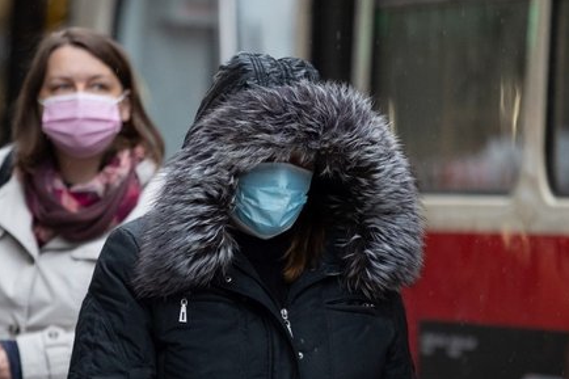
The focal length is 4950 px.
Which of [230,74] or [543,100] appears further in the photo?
[543,100]

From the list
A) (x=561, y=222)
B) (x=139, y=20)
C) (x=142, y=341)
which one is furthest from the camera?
(x=139, y=20)

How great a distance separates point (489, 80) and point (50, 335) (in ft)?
11.0

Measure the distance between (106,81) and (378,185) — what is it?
276 cm

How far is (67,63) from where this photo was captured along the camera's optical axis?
1128 centimetres

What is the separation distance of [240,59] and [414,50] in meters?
5.98

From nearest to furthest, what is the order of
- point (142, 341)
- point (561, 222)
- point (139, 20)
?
point (142, 341), point (561, 222), point (139, 20)

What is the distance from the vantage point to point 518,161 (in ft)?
44.8

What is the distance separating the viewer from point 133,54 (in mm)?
18286

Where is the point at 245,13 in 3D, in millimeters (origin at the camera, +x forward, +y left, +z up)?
(18163, 142, 644)

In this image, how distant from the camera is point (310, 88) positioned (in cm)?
850

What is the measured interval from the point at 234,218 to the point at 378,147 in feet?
1.01

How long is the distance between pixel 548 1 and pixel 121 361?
5225 mm

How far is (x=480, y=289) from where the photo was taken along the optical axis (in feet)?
45.5

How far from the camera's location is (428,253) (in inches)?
570

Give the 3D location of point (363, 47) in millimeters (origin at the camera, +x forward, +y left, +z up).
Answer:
(15083, -242, 431)

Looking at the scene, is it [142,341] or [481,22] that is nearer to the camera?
[142,341]

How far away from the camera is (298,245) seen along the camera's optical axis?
8.58 meters

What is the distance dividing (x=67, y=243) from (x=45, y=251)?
67mm

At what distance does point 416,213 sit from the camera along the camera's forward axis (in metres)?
8.70

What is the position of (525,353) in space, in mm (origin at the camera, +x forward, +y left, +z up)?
(13380, -650, -443)

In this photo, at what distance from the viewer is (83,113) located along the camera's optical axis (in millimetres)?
11080

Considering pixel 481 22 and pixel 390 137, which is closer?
pixel 390 137
